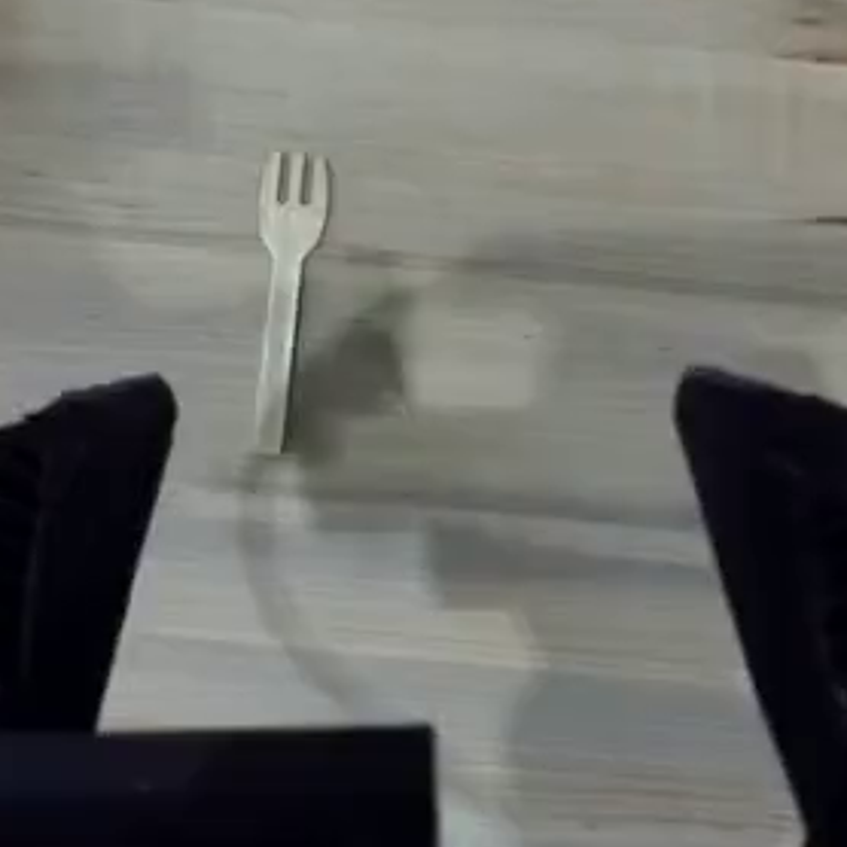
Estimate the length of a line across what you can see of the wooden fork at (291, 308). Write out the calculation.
True span: about 10.4 cm
Endpoints: (288, 431), (295, 151)
Span in the image = sqrt((295 - 288)^2 + (431 - 151)^2) = 280 px
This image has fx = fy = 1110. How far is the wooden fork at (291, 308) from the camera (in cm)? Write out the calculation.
Distance = focal length * true span / span in the image = 1110 * 10.4 / 280 = 41.2 cm
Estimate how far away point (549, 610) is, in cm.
41.4
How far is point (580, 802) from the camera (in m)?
0.414
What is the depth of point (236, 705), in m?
0.414
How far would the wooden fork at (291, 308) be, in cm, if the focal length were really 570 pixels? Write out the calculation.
Distance = focal length * true span / span in the image = 570 * 10.4 / 280 = 21.2 cm
